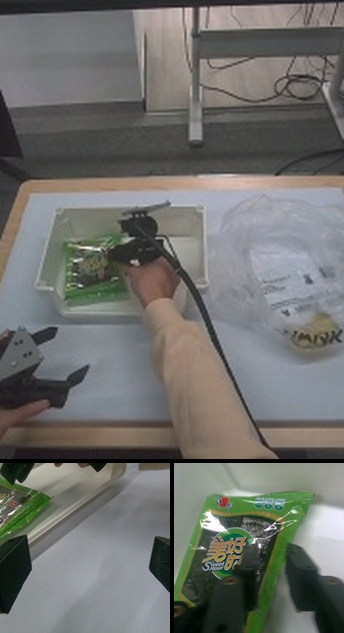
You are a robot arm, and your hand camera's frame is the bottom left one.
Euclidean distance point (66, 478) to point (52, 586) (cm) = 21.8
point (140, 610) distance from viewpoint (cm) = 14.4
nearest to cam (point (102, 550)|point (147, 605)) = point (147, 605)
point (163, 523) depth beyond point (52, 586) (cm) = 4.9
point (98, 571) distance from lens (cm) = 17.1
sensor-to-point (66, 478) distance (cm) = 29.4
